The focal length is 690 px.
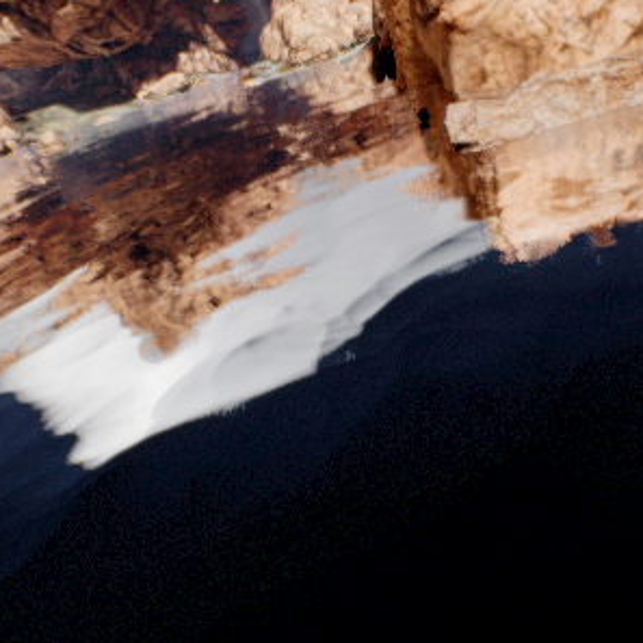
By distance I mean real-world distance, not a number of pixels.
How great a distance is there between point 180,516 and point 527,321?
29.6ft

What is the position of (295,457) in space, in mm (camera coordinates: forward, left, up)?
(14859, 505, -2847)

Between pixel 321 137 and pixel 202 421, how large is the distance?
33.0m

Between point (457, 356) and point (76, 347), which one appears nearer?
point (457, 356)

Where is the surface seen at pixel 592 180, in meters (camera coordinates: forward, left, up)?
(23.53, -9.57, 4.96)

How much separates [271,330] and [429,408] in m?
7.49

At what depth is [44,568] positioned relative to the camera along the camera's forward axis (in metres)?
14.5

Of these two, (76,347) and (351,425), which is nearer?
(351,425)

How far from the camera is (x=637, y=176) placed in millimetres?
22543

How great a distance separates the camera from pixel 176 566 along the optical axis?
519 inches

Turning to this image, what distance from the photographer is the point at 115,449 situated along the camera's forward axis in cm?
1777

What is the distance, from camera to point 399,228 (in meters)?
25.5

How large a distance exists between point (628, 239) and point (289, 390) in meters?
10.2

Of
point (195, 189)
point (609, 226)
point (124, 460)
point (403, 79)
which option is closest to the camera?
point (124, 460)

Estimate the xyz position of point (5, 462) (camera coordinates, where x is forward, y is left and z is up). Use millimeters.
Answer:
(19120, 8209, -3643)

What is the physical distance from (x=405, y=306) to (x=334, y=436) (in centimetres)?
567

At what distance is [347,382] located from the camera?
1689 centimetres

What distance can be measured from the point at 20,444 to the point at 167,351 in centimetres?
479

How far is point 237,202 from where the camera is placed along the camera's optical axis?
37.3 m

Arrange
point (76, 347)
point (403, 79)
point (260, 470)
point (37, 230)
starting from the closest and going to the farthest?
point (260, 470) < point (76, 347) < point (37, 230) < point (403, 79)

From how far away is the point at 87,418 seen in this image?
19.8 meters

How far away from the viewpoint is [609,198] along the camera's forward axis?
21642mm

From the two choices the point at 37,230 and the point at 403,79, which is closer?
the point at 37,230
